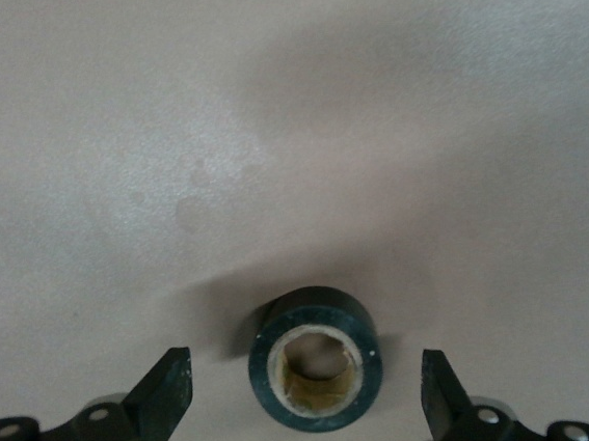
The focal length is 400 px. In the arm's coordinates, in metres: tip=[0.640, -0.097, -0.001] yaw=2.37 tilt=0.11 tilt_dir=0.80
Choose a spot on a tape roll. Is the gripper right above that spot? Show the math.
Tape roll: pixel (315, 359)
Going straight down, the gripper lands at: (306, 376)
Error right in the image ≈ 0.004 m
Error up in the image ≈ 0.006 m
Image right, in the arm's axes = (cos(yaw), sin(yaw)) = (cos(2.37), sin(2.37)) = (-0.717, 0.697)
Image up, in the arm's axes = (-sin(yaw), cos(yaw)) = (-0.697, -0.717)
Move = error right · image right + error up · image up = 0.004 · (-0.717, 0.697) + 0.006 · (-0.697, -0.717) = (-0.007, -0.002) m
Target = tip + move = (0.640, -0.097) + (-0.007, -0.002) = (0.633, -0.099) m
Length of the move = √((-0.007)² + (-0.002)²) = 0.007 m
Lined up (within 0.02 m)? 0.007 < 0.02, so yes
